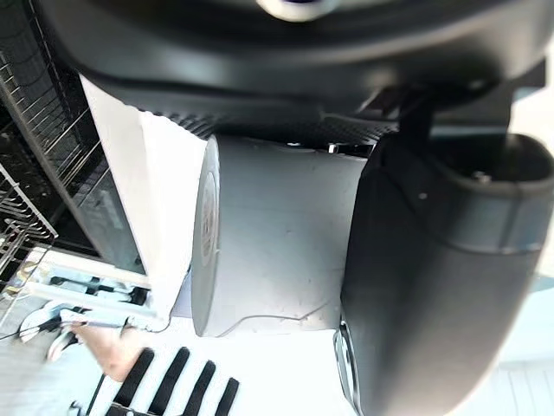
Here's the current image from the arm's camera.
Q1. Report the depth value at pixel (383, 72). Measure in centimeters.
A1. Roughly 4.5cm from the viewpoint.

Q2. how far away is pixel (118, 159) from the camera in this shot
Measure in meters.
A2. I'd say 0.253m.

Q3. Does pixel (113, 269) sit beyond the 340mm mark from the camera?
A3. yes

